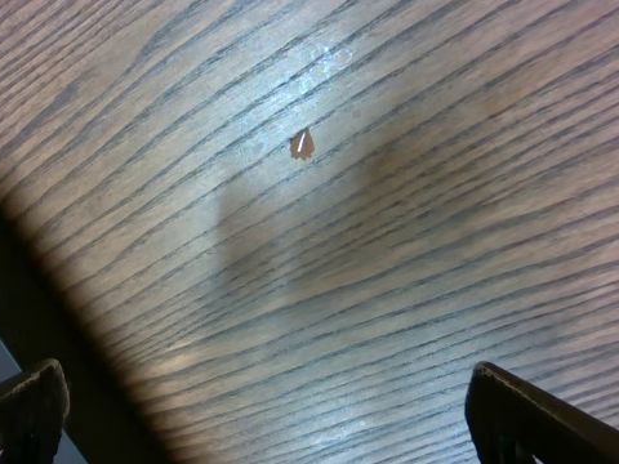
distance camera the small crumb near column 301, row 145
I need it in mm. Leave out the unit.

158

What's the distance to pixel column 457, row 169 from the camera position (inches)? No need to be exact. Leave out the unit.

6

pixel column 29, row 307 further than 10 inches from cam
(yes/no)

no

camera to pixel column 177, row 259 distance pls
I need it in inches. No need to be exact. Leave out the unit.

7

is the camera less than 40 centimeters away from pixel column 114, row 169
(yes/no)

yes

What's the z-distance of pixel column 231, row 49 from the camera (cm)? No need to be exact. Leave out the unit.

15

